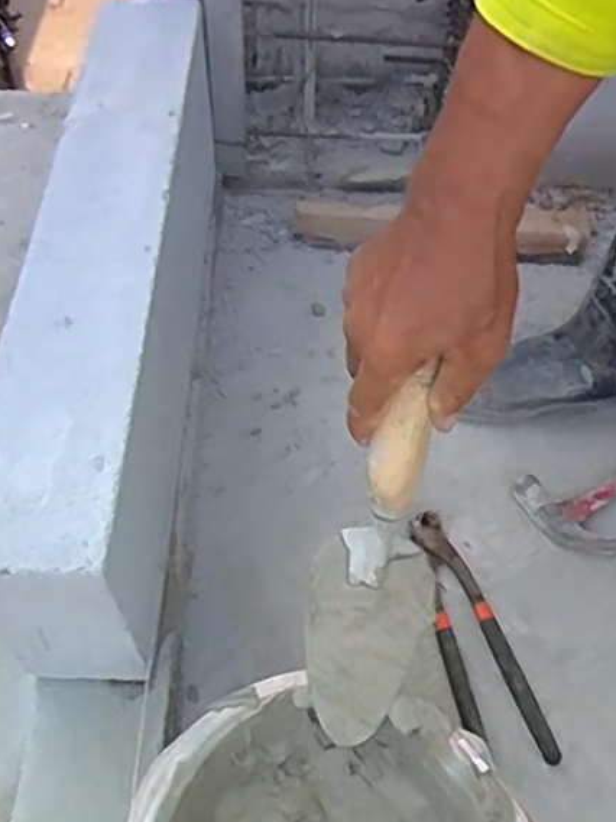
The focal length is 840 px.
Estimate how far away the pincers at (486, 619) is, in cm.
68.7
